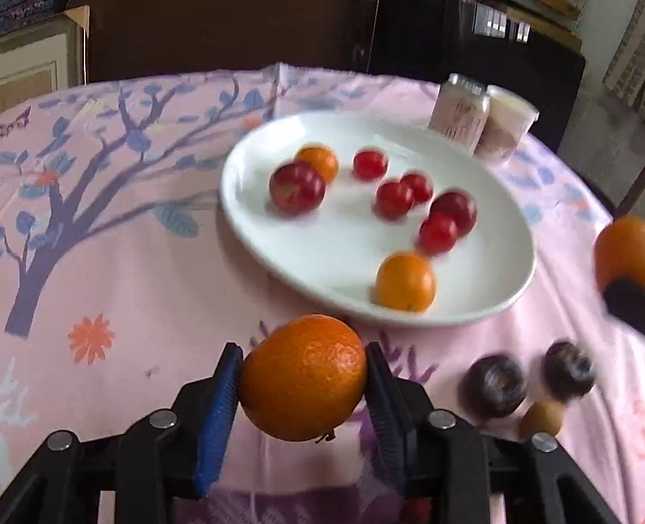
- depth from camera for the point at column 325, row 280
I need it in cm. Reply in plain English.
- The distance from the camera to the point at column 325, row 280 is 22.8 centimetres.
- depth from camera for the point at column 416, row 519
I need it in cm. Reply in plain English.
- The distance from the camera to the point at column 416, row 519 is 12.6 centimetres.
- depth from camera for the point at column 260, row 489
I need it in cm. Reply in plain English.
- The distance from the camera to the point at column 260, row 489 is 14.2 centimetres.
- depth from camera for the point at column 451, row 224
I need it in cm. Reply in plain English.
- The distance from the camera to the point at column 451, row 224 is 24.4 centimetres.
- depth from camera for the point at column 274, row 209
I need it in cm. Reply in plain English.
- The distance from the camera to the point at column 274, row 209 is 26.5 centimetres.
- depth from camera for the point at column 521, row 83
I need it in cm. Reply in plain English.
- The distance from the camera to the point at column 521, row 83 is 104.7 centimetres.
